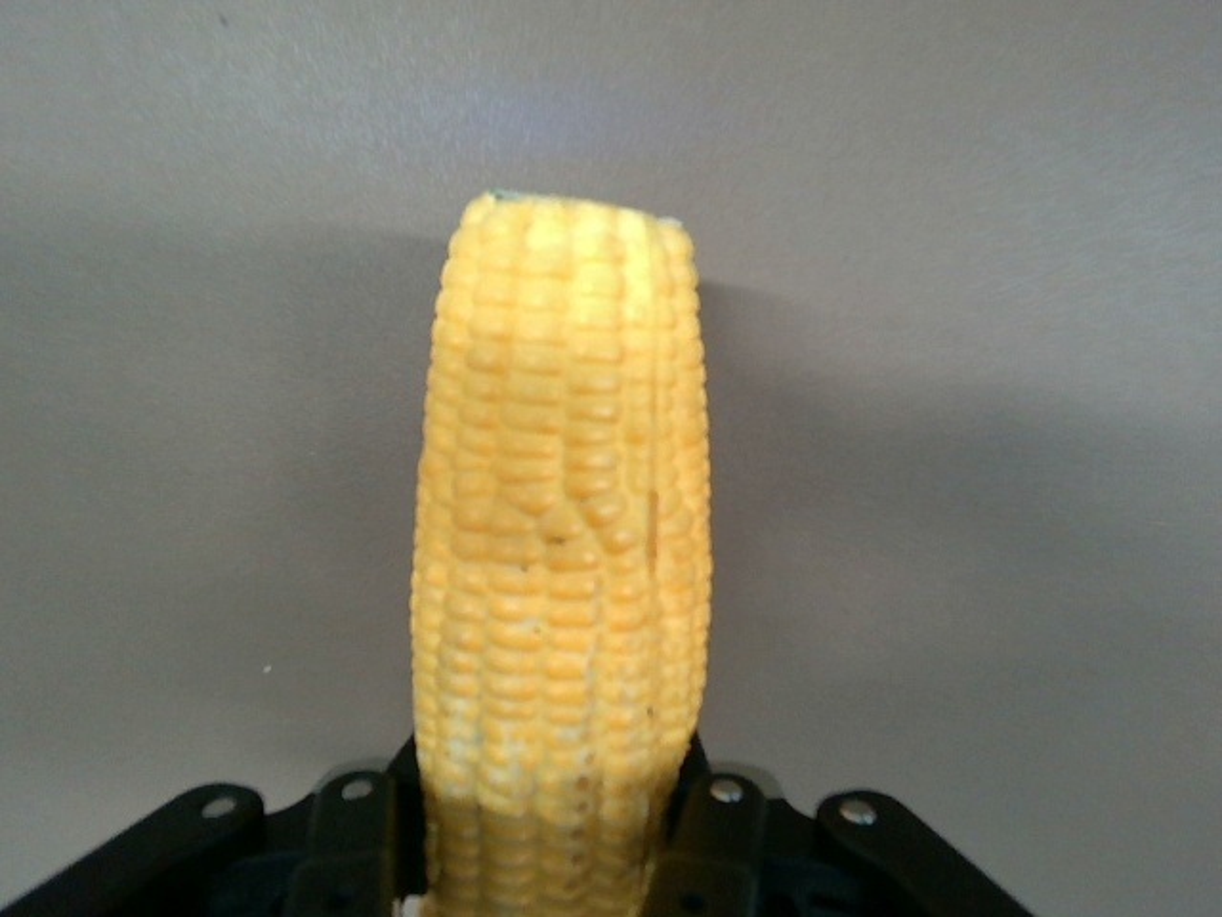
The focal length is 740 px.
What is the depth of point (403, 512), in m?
0.171
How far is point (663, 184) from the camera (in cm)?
15.1
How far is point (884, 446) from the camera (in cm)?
16.4
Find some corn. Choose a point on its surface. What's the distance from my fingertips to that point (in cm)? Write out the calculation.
Where the fingertips would meet: at (567, 730), depth ≈ 16.4 cm
Corn: at (562, 572), depth ≈ 11.0 cm
Forward = object depth - fingertip depth = 11.0 - 16.4 = -5.4 cm
Right of the fingertips ≈ 0.3 cm
Down from the fingertips ≈ -4.3 cm
Total distance = sqrt(forward^2 + right^2 + down^2) = sqrt((-5.4)^2 + 0.3^2 + (-4.3)^2) = 6.9 cm
